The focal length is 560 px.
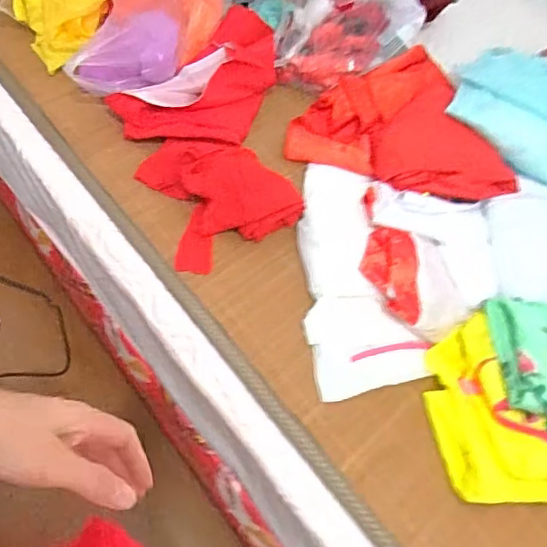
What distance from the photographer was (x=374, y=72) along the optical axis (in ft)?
3.331

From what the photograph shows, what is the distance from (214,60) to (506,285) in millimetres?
576

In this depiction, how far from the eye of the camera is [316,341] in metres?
0.840

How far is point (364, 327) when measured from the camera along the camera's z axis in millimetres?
857

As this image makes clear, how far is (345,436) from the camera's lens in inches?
31.74

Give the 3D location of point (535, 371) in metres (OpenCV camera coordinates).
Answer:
(0.303, 0.108, 0.783)

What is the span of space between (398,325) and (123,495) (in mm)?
571

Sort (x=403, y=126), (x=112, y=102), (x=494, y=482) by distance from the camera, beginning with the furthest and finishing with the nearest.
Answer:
(x=403, y=126) > (x=112, y=102) > (x=494, y=482)

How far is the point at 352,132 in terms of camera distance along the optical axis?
1.008 meters

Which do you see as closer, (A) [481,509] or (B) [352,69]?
(A) [481,509]

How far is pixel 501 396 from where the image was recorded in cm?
81.7

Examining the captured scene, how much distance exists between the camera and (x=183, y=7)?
928 mm

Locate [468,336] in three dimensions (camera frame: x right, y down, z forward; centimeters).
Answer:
(25.1, 7.5, 85.0)

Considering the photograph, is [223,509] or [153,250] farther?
[223,509]

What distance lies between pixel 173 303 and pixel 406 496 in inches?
14.68

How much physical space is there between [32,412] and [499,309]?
67.4 centimetres

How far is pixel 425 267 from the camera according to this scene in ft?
2.887

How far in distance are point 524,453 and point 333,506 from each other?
240 millimetres

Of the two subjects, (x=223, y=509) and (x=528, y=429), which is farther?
(x=223, y=509)

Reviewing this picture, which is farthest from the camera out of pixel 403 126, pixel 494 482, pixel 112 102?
pixel 403 126

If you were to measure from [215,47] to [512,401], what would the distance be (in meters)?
0.681

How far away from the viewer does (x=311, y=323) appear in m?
0.848

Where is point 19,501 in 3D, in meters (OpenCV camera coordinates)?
(-0.538, 0.474, 1.182)
